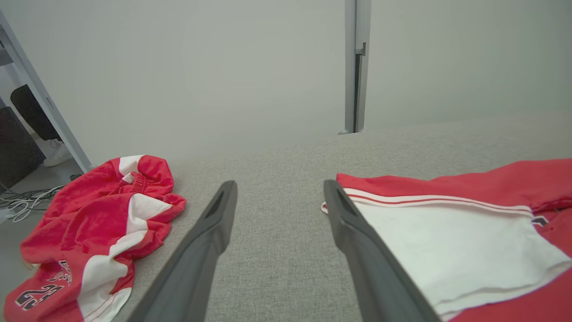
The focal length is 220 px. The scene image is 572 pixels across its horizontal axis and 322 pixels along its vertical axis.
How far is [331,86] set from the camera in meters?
0.67

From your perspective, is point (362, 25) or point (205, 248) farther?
point (362, 25)

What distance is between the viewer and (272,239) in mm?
223

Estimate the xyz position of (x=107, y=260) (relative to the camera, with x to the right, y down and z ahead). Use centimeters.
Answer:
(-15.2, 7.4, 17.9)

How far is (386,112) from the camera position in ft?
2.31

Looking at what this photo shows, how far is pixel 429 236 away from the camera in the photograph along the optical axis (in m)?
0.19

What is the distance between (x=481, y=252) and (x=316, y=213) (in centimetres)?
14.8

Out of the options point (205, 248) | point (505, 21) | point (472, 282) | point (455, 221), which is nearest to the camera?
point (205, 248)

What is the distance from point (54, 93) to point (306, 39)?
2.698 ft

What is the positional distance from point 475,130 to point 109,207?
0.56 m

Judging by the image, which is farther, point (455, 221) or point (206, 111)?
point (206, 111)

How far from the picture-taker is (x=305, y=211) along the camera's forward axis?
0.822 feet

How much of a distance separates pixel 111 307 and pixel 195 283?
0.20 m

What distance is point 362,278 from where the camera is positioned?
6.6 cm

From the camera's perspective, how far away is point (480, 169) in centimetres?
27.3

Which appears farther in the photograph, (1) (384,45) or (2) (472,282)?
(1) (384,45)

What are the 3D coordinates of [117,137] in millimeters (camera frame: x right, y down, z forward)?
(-595, -122, 752)

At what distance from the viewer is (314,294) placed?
0.17m

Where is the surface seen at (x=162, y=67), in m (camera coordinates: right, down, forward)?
(-0.366, -0.313, 0.634)

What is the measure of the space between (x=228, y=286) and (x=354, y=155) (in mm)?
254

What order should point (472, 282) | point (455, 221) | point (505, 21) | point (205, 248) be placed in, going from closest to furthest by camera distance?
point (205, 248) → point (472, 282) → point (455, 221) → point (505, 21)

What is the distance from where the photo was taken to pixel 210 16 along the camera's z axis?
570 mm

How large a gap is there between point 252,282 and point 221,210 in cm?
13.4
